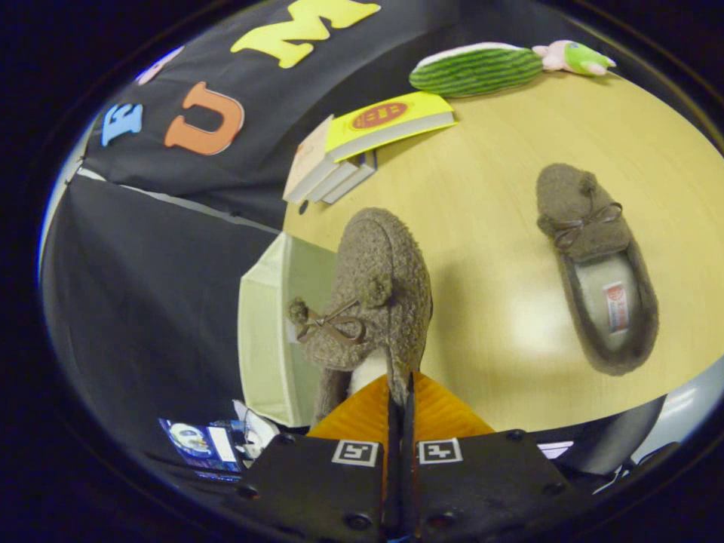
- Give a pixel on a pale wooden tabletop, and its distance along the optical axis in centimeters.
- (482,204), 30.8 cm
- What is the distance between the camera and the storage box, in centimeters?
- Around 44.0 cm.
- Please determine how far apart the spot at (451,334) and the spot at (277,246) are. I need it in centimeters.
- Around 27.6 cm.
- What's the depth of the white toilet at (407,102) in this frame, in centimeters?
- I can't answer that: there isn't a white toilet in the photo.
- Camera distance of the spot at (326,172), in centimeters?
- Around 49.7 cm.
